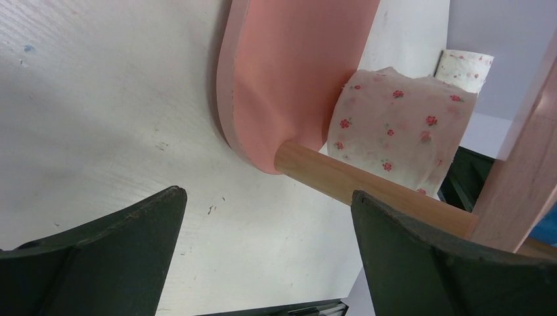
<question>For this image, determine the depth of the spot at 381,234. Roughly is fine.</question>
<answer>10cm</answer>
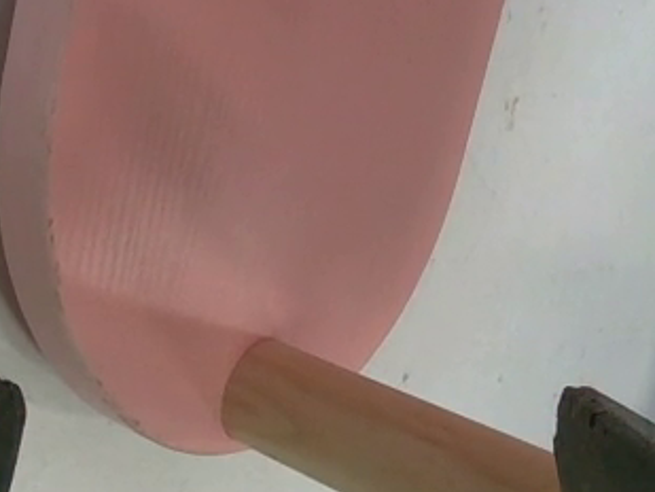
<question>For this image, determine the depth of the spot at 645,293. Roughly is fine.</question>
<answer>71cm</answer>
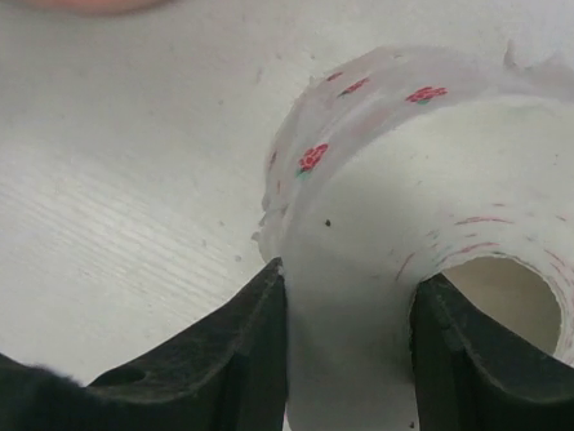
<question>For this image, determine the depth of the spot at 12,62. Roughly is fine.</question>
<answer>30cm</answer>
